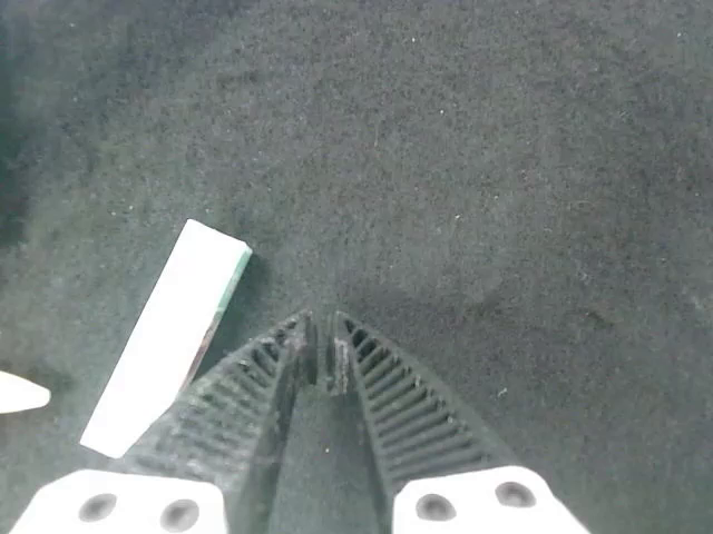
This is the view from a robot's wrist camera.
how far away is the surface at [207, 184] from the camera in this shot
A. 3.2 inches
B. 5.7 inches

B

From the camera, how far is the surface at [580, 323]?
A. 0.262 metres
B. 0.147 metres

B

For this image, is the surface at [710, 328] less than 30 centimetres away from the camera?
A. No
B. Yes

B

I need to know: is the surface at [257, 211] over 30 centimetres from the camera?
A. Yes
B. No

B

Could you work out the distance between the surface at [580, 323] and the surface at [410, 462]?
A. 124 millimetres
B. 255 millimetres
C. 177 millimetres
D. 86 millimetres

D

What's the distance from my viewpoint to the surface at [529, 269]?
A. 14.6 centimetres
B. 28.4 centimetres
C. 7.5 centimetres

A

